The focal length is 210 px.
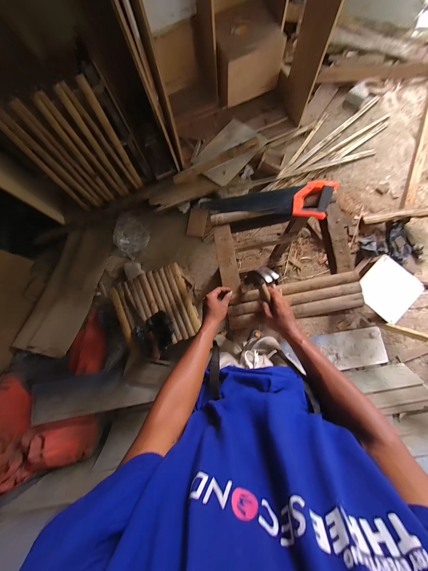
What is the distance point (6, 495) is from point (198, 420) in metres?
1.416

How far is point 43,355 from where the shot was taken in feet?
4.400

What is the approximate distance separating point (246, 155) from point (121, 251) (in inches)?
43.32

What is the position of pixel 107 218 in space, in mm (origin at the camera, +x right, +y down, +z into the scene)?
(-743, -471, 1464)

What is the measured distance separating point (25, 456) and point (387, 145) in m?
2.940

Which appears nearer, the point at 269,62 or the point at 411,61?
the point at 269,62

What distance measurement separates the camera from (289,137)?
4.989 feet

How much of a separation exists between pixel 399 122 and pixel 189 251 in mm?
1788

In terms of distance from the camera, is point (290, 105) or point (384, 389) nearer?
point (384, 389)

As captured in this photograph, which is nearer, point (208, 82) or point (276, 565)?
point (276, 565)

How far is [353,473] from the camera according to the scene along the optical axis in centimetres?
22.4

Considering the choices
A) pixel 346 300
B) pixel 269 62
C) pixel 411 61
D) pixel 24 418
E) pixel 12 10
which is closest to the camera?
pixel 346 300

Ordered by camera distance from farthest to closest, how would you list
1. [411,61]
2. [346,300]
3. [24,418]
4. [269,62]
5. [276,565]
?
[411,61], [269,62], [24,418], [346,300], [276,565]

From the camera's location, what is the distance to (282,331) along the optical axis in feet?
1.731

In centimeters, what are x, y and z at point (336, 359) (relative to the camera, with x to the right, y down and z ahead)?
(75.7, 45.9, 129.2)

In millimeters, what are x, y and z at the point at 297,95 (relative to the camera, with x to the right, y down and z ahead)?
(541, -1236, 1362)

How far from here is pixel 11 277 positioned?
1368mm

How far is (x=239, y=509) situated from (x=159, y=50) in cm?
188.5

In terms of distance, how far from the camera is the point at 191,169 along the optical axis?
4.586ft

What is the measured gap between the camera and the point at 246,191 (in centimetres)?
149.4

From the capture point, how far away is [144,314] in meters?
1.045

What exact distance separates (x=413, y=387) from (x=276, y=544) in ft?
4.780

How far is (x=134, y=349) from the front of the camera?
106.0cm
